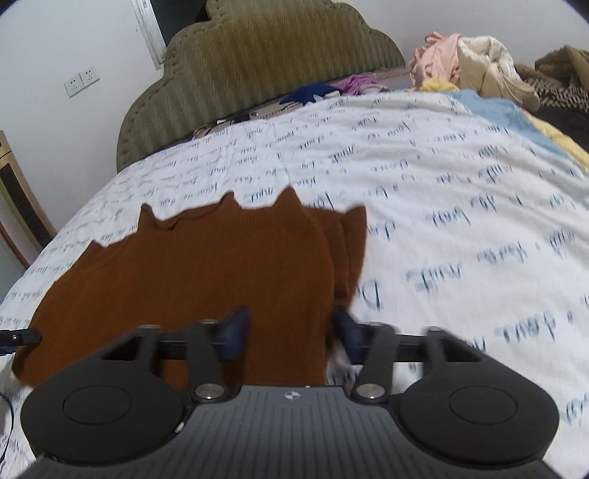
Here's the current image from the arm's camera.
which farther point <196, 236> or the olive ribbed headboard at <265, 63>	olive ribbed headboard at <265, 63>
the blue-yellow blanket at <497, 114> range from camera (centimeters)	37
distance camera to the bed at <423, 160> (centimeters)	30
